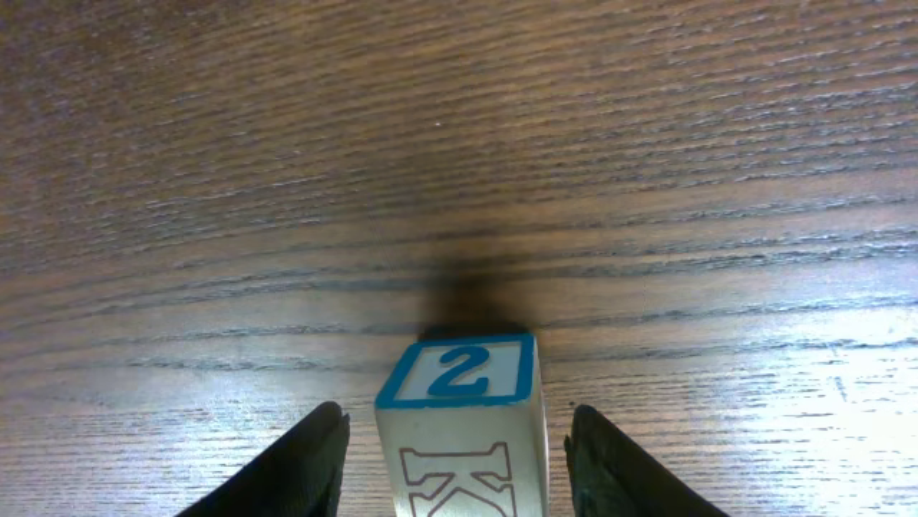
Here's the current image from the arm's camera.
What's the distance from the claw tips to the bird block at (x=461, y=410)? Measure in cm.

1.4

